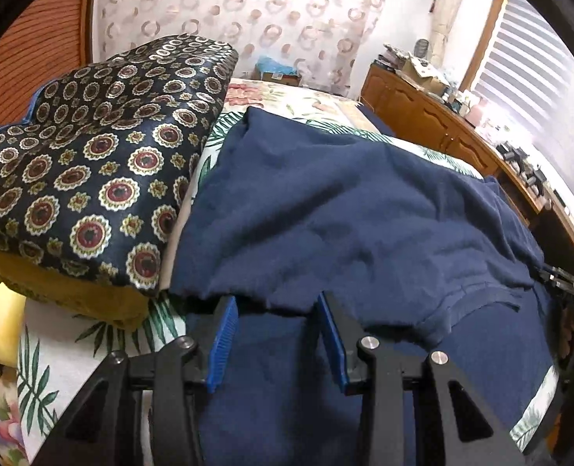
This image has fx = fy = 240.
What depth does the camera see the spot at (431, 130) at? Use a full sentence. The range from the camera to the spot at (431, 130) is 1.324 meters.
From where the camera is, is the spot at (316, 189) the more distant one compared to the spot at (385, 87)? nope
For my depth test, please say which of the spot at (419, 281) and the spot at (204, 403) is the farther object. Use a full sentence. Given the spot at (419, 281) and the spot at (204, 403), the farther one from the lens is the spot at (419, 281).
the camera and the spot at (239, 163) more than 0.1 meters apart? yep
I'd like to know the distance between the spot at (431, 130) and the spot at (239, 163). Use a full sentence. The Euclidean distance from the spot at (431, 130) to the spot at (239, 163) measures 1.678 meters.
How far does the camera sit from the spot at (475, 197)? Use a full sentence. Looking through the camera, the spot at (475, 197) is about 0.199 meters away.
